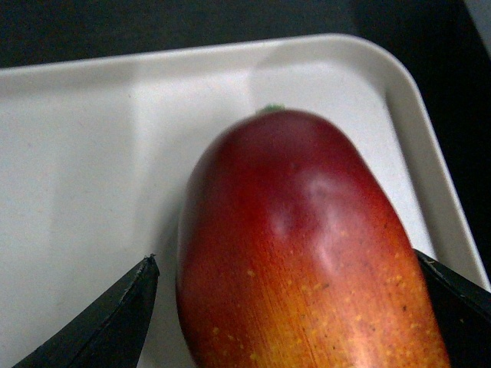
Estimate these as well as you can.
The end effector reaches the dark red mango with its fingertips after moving 0.3 centimeters right, 2.5 centimeters up and 2.5 centimeters back.
